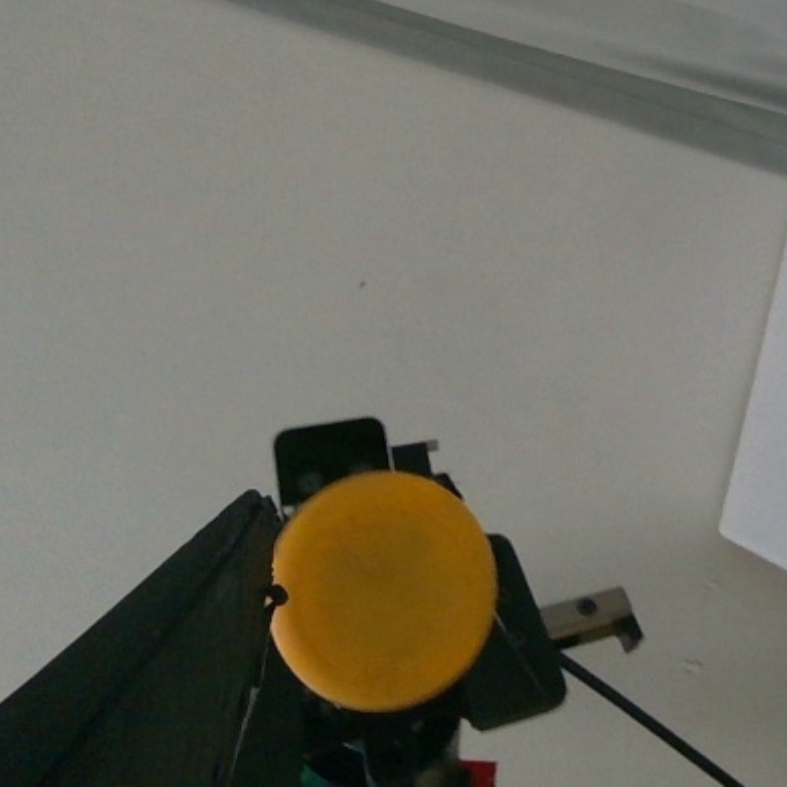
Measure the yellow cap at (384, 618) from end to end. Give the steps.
True size: about 3.6 cm
Edges: (384, 471), (384, 711)
Size in the image = 711 - 471 = 240 px
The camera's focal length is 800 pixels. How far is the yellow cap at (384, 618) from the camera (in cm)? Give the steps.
Distance = focal length * true size / size in the image = 800 * 3.6 / 240 = 12.0 cm
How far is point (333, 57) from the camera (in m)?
0.834
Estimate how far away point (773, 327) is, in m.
0.854
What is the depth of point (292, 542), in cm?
12.5
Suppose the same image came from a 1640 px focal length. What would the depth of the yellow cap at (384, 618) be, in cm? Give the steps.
Distance = focal length * true size / size in the image = 1640 * 3.6 / 240 = 24.6 cm
